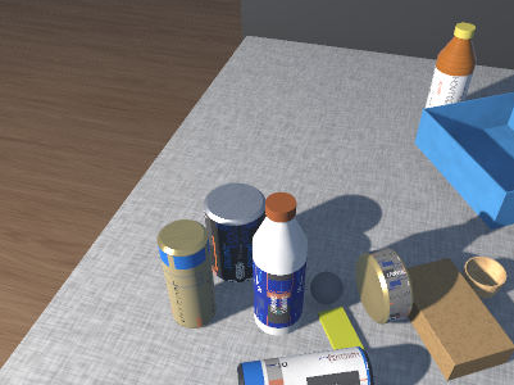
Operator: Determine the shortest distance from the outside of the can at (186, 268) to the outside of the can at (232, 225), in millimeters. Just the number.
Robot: 30
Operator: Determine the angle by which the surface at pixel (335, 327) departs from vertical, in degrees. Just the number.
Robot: 89
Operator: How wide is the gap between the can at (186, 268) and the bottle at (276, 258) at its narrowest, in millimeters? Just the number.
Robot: 46
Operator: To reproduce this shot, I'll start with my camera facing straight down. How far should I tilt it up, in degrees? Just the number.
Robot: 49
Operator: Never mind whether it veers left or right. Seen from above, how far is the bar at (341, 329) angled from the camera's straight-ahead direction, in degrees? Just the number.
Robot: 16
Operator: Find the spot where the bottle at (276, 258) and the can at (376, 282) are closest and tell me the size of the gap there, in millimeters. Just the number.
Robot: 74
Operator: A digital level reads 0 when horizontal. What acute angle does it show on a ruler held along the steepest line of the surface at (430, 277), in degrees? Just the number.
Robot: 0
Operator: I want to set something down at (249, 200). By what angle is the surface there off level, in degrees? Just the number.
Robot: 0
